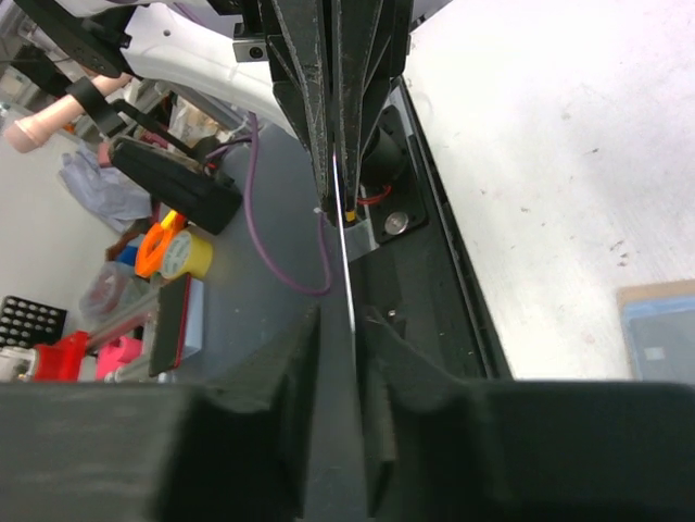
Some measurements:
How long would a straight line from the spot at pixel column 191, row 230 to the spot at pixel column 442, row 84 be?
[A] 51.4 centimeters [B] 23.8 centimeters [C] 35.0 centimeters
Answer: [A]
distance camera the spot at pixel column 191, row 230
[A] 169.5 centimeters [B] 80.0 centimeters
Answer: [B]
Depth reading at the spot at pixel column 355, row 264?
[A] 52.1 centimeters [B] 13.4 centimeters [C] 26.4 centimeters [D] 102.9 centimeters
Answer: [A]
Is the spot at pixel column 418, row 262 in front of the spot at pixel column 442, row 84, as seen from the camera?
[A] Yes [B] No
Answer: [A]
Find the distance between the spot at pixel column 101, row 52 and the camera.
[A] 118.2 centimeters [B] 200.5 centimeters [C] 41.1 centimeters [D] 69.7 centimeters
Answer: [C]
From the camera, how far is the spot at pixel column 235, row 384?
[A] 36.5 centimeters [B] 16.7 centimeters [C] 7.7 centimeters [D] 79.6 centimeters
Answer: [C]
